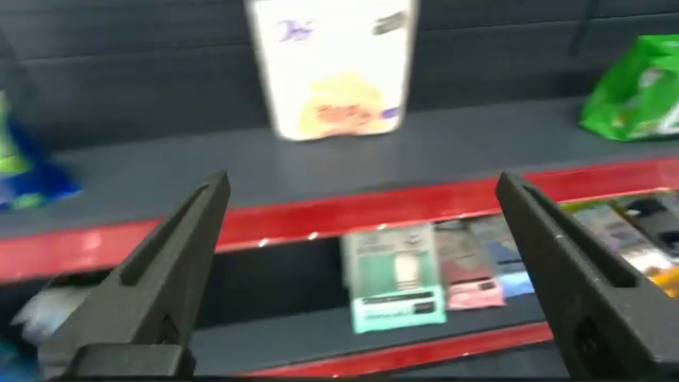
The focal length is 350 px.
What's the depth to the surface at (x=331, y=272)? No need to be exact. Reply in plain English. Estimated at 752 millimeters.
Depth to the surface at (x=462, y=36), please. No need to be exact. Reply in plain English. Depth: 575 millimeters.
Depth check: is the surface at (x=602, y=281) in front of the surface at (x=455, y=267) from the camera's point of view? Yes.
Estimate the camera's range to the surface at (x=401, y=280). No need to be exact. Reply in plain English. The surface at (x=401, y=280) sits about 662 millimeters away.
